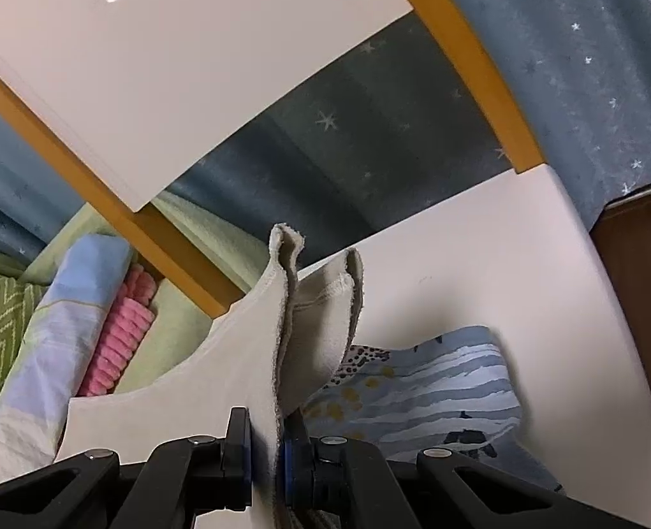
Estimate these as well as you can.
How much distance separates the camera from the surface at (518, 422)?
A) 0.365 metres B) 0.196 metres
B)
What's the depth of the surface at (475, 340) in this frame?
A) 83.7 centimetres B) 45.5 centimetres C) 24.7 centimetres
C)
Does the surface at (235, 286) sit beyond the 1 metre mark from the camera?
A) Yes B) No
B)
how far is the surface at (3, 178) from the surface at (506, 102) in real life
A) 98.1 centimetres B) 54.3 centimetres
A)
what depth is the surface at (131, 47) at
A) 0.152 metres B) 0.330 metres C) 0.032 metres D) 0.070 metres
B)
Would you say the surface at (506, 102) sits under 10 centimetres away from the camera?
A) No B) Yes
A)
